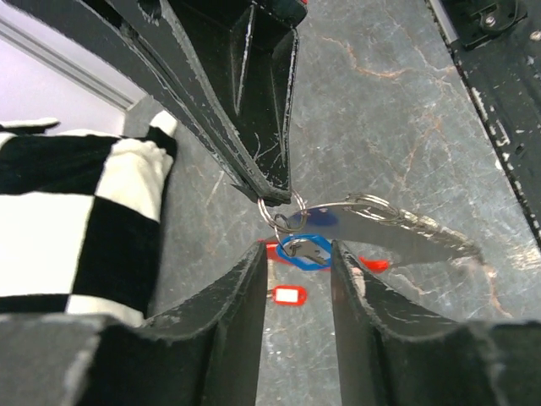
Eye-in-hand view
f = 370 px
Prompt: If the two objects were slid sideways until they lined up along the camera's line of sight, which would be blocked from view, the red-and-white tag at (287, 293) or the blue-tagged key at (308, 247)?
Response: The red-and-white tag

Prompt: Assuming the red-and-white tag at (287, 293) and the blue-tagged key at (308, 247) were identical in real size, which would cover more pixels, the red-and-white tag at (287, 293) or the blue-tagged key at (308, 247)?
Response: The blue-tagged key

